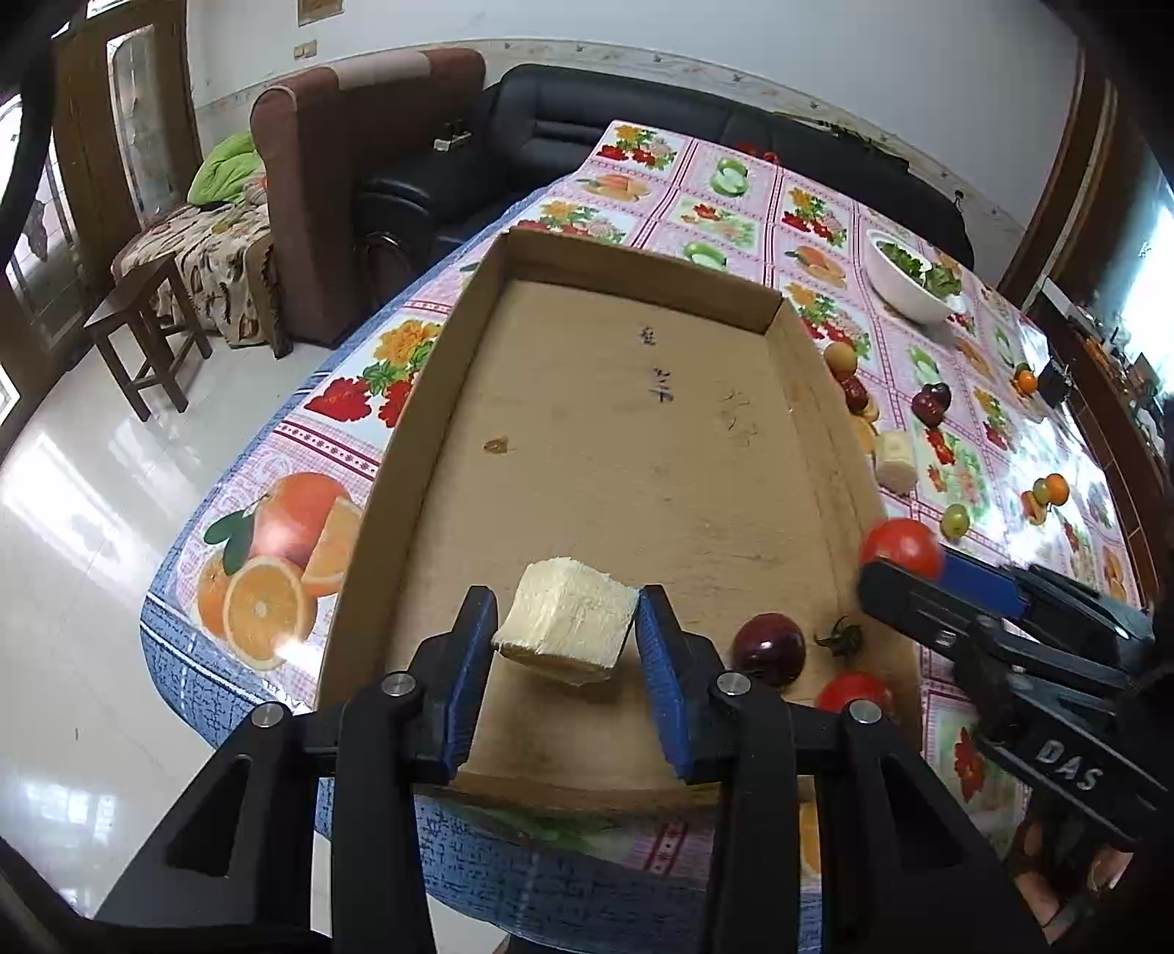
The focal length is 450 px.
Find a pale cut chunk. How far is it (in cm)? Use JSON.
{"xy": [564, 627], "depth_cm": 10.2}
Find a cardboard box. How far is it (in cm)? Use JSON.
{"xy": [666, 409], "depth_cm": 23.5}
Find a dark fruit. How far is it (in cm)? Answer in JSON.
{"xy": [768, 650], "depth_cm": 14.0}
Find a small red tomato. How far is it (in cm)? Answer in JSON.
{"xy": [850, 687], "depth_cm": 13.3}
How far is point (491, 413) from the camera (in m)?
0.216
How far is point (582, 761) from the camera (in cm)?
13.2
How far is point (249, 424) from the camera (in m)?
1.170
